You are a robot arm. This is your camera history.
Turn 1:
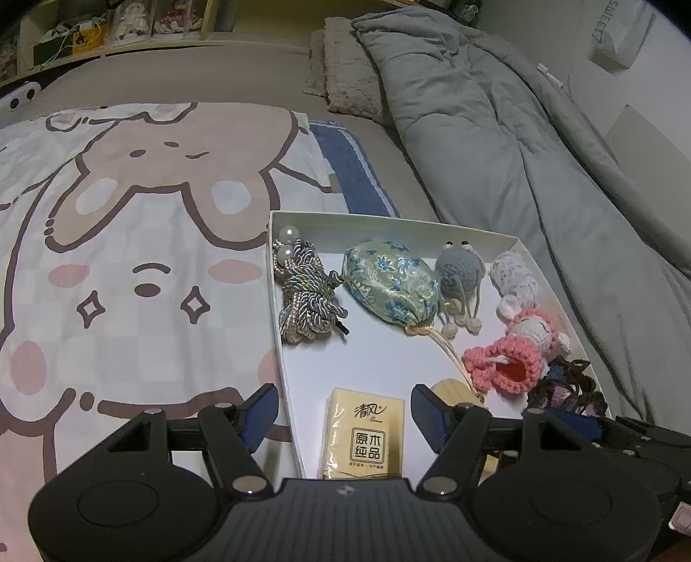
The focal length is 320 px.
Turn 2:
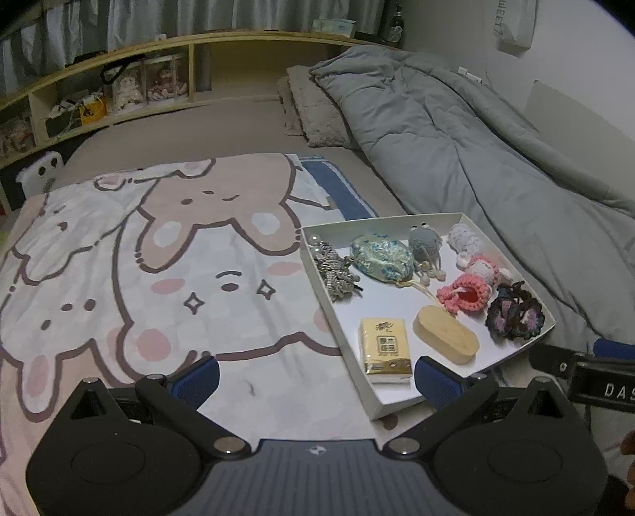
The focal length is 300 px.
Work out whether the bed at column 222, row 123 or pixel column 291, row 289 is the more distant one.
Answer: the bed at column 222, row 123
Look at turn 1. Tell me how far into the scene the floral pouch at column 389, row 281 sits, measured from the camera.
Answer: 28.2 cm
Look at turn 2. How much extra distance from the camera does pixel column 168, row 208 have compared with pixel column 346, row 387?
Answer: 17.5 cm
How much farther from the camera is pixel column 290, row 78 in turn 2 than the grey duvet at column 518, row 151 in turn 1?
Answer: 39.2 cm
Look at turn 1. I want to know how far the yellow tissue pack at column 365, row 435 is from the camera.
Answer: 20.1 cm
